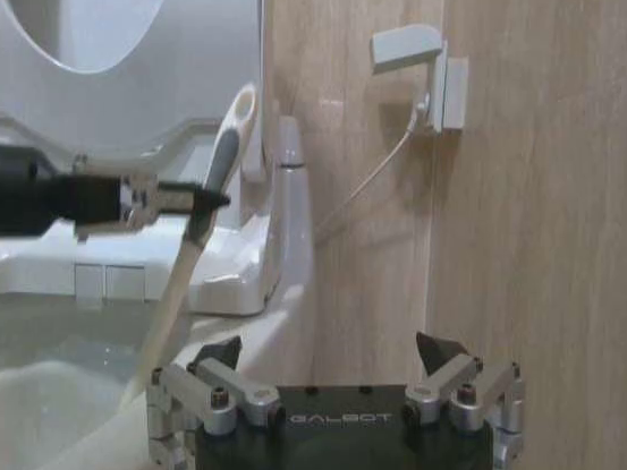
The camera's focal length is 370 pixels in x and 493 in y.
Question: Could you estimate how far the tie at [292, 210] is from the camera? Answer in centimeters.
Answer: No tie in view.

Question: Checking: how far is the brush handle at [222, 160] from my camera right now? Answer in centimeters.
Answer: Roughly 31.7 cm.

